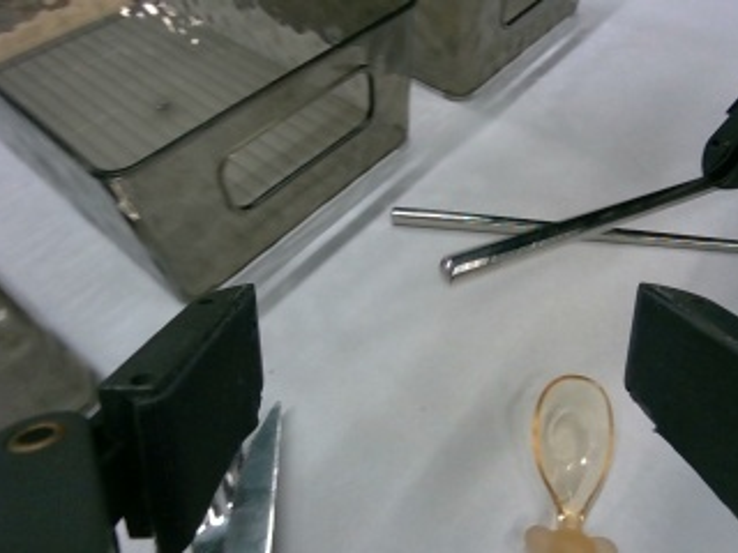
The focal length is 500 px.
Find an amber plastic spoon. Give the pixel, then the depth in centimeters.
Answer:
[573, 434], 17.7 centimeters

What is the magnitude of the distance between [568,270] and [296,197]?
0.417 ft

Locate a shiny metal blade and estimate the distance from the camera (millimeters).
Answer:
[252, 494], 169 millimeters

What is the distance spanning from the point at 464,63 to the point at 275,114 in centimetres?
13.8

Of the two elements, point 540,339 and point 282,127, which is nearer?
point 540,339

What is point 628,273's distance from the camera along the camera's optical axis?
0.714ft

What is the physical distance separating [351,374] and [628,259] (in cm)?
13.7

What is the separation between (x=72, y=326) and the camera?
219 mm

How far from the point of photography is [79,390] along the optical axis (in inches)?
7.33

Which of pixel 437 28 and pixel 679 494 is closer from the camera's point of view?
pixel 679 494

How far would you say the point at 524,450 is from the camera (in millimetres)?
175

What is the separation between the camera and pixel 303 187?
0.749 ft

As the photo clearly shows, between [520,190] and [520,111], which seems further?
[520,111]

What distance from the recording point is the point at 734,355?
67 millimetres

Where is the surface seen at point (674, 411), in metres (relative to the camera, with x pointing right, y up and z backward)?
(0.052, -0.023, -0.081)

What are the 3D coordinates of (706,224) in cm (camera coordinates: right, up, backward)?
(16.5, 2.5, -23.2)

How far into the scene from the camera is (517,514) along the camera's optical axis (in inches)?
6.43

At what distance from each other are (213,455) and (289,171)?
0.670 ft

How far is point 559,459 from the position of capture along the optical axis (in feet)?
0.564
